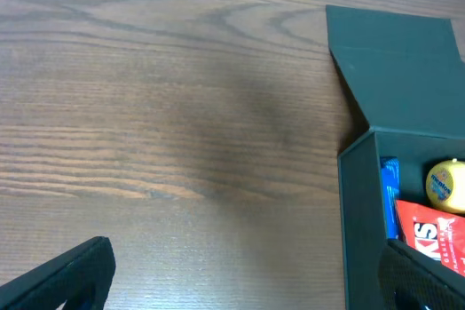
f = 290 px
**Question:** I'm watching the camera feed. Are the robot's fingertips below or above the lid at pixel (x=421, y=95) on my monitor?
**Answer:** Below.

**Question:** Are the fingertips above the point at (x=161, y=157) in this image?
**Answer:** No.

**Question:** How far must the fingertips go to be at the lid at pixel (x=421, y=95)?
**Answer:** Roughly 13.0 inches.

